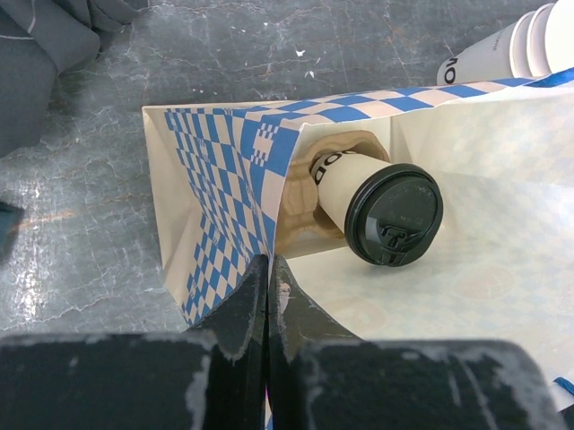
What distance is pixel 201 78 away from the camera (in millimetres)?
372

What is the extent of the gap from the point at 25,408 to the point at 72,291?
353mm

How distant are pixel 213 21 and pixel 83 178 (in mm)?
194

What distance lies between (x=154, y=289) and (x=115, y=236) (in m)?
0.063

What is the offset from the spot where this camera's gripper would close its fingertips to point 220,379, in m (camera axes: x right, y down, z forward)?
(0.001, -0.002, -0.110)

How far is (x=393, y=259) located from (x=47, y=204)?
0.293 meters

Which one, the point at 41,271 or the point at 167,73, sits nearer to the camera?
the point at 41,271

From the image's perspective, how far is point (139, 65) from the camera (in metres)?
0.347

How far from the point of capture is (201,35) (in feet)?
1.210

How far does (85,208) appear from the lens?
33.5 centimetres

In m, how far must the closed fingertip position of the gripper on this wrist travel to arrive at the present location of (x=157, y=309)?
0.257

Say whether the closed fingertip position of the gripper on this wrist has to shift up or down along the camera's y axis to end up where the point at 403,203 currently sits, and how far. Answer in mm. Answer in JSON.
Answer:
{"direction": "up", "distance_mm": 28}

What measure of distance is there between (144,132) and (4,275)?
169 mm

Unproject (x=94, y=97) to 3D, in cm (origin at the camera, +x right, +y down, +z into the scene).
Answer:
(-16.9, -10.4, 33.3)

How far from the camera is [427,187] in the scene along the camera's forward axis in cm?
29.7

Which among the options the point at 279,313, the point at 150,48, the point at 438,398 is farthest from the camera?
the point at 150,48

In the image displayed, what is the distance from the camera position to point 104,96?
336mm

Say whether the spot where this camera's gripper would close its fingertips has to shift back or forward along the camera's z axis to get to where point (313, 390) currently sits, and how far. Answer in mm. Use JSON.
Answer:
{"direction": "back", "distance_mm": 118}

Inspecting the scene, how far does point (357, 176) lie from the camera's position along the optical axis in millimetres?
305

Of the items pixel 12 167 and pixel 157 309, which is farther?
pixel 157 309

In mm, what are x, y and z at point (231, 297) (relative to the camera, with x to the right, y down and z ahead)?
(-14, 22, 101)

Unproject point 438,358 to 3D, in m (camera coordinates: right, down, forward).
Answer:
(0.013, 0.012, 0.033)

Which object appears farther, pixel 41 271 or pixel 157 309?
pixel 157 309

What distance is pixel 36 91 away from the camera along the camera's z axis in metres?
0.240

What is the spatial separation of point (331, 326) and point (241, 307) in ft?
0.076

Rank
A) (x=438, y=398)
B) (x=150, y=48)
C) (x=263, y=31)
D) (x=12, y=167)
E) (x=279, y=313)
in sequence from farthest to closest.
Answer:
(x=263, y=31), (x=150, y=48), (x=12, y=167), (x=279, y=313), (x=438, y=398)

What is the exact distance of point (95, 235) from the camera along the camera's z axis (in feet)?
1.113
